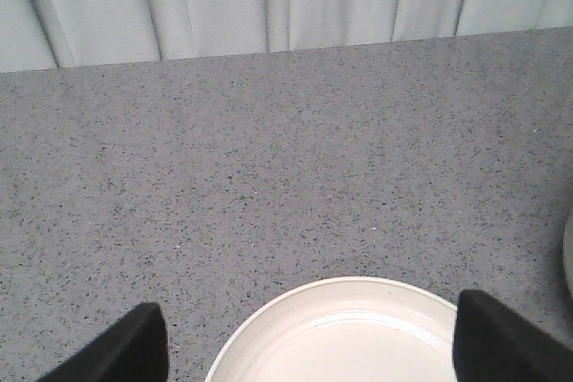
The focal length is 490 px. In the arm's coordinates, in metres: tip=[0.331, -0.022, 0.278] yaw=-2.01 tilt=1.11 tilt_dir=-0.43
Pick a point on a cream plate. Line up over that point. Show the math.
Cream plate: pixel (335, 374)
Going straight down, the gripper lands: below the image
Error right in the image ≈ 0.017 m
Error up in the image ≈ 0.073 m
Image right, in the arm's axes = (cos(yaw), sin(yaw)) = (cos(-2.01), sin(-2.01)) = (-0.425, -0.905)
Image up, in the arm's axes = (-sin(yaw), cos(yaw)) = (0.905, -0.425)
Move = error right × image right + error up × image up = 0.017 × (-0.425, -0.905) + 0.073 × (0.905, -0.425) = (0.059, -0.046) m
New position = tip + move = (0.331, -0.022) + (0.059, -0.046) = (0.390, -0.068) m
Distance to move = √(0.059² + (-0.046)²) = 0.075 m
Lined up before moving (within 0.02 m)? 0.075 ≥ 0.02, so no
